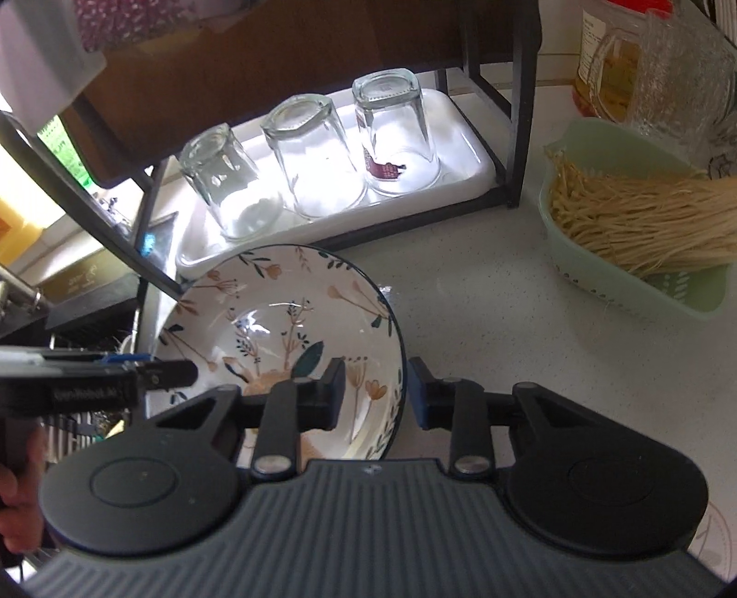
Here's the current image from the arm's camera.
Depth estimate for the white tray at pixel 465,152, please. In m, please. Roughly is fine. 0.25m
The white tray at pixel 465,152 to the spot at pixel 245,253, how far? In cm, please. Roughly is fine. 19cm
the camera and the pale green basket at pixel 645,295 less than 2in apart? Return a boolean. False
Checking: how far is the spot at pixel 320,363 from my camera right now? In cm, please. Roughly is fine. 21cm
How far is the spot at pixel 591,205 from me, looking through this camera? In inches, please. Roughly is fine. 7in
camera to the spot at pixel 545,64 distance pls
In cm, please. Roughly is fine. 30cm
